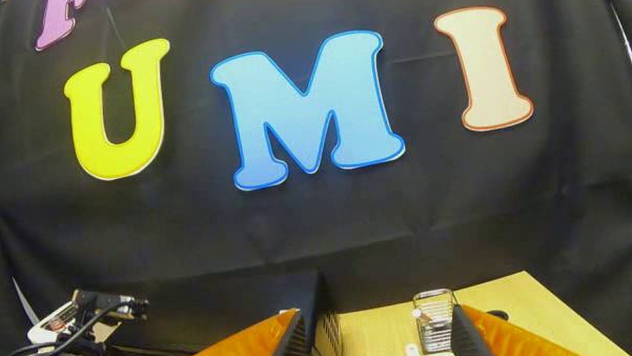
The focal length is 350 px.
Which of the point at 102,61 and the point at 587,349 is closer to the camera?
the point at 587,349

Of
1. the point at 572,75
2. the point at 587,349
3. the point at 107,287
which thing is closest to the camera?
the point at 587,349

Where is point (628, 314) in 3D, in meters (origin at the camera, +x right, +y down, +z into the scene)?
(0.822, 0.440, 0.535)

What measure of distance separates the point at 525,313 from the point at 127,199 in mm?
862

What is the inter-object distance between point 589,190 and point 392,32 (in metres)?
0.58

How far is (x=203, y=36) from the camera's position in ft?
1.96

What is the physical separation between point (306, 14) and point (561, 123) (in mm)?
588

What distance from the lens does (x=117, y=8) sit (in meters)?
0.59

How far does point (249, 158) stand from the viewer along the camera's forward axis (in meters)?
0.63

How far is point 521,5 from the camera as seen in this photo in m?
0.53

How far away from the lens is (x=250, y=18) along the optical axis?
0.59m

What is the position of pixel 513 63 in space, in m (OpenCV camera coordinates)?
(0.395, -0.269, 0.561)

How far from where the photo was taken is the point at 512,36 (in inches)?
21.66

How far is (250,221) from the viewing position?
65.6 cm

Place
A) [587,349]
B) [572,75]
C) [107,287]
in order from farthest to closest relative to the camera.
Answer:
1. [107,287]
2. [572,75]
3. [587,349]

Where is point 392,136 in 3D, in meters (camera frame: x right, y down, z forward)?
(0.141, -0.088, 0.606)

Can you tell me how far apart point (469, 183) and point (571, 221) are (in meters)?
0.29

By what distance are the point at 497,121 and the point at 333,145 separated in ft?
1.08

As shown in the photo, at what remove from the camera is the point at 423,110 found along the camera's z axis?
0.60 meters

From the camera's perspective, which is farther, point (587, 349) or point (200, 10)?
point (200, 10)

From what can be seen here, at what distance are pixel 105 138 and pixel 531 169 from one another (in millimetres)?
918

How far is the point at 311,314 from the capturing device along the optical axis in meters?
0.42

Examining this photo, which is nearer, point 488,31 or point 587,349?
point 587,349
